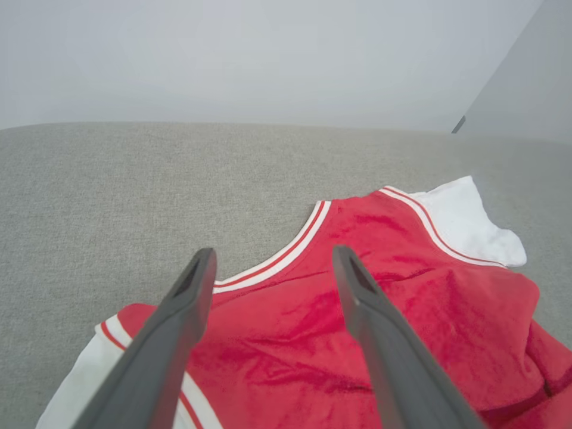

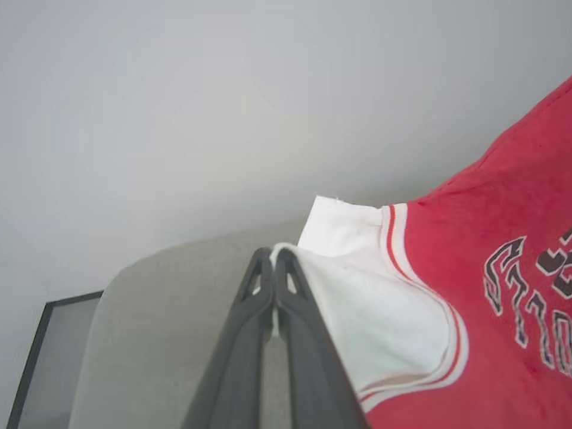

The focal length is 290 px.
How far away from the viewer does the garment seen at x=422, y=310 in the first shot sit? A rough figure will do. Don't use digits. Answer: twenty-four centimetres
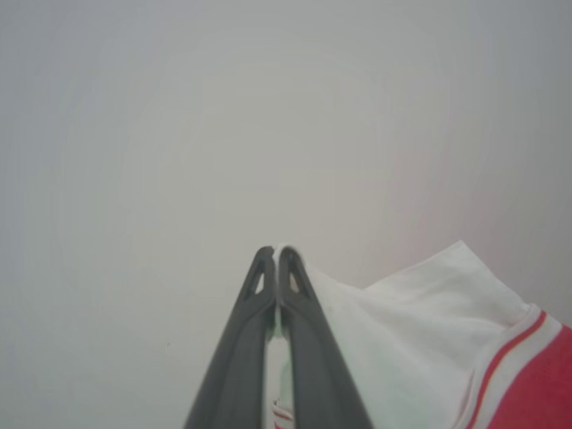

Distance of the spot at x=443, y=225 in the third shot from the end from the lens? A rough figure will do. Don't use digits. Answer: thirty-two centimetres
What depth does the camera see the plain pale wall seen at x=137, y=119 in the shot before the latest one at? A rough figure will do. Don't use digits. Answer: forty-two centimetres
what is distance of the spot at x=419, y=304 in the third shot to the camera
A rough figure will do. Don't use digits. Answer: twenty-eight centimetres
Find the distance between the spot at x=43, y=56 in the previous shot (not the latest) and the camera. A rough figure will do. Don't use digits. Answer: thirty-four centimetres
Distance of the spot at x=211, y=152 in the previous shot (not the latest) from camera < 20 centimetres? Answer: no
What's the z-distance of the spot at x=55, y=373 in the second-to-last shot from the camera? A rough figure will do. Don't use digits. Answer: seventy-one centimetres
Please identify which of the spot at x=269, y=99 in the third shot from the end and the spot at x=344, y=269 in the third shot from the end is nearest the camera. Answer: the spot at x=344, y=269 in the third shot from the end
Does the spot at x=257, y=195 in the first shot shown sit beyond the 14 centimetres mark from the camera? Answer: yes
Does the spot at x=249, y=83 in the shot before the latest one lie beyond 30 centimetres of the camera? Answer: yes
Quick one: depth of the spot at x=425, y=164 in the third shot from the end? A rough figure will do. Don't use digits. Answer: forty-one centimetres
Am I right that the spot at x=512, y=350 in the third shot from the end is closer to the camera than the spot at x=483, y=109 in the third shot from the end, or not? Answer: yes
